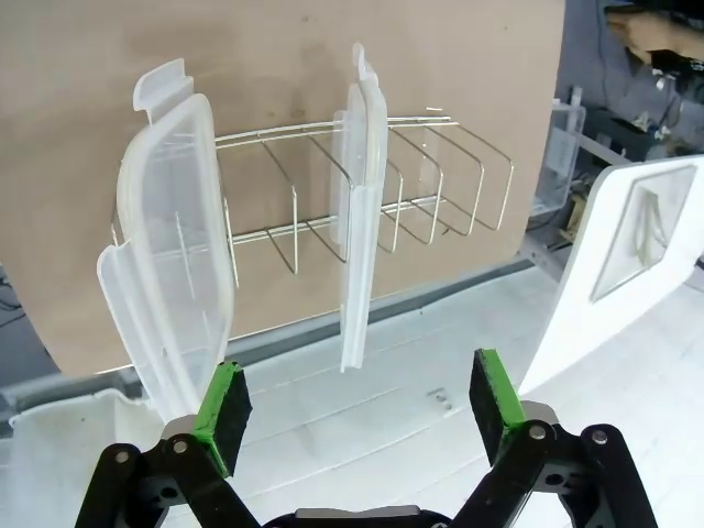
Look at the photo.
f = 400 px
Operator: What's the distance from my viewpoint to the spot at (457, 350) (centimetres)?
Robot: ~170.2 centimetres.
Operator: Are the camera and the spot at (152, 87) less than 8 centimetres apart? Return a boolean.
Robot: False
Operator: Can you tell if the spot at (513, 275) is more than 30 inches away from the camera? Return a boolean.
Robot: True
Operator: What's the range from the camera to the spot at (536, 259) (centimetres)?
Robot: ~86.1 centimetres.
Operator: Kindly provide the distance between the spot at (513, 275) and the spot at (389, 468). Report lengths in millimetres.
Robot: ~1261 millimetres.
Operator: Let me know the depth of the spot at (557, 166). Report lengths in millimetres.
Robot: ~1739 millimetres.
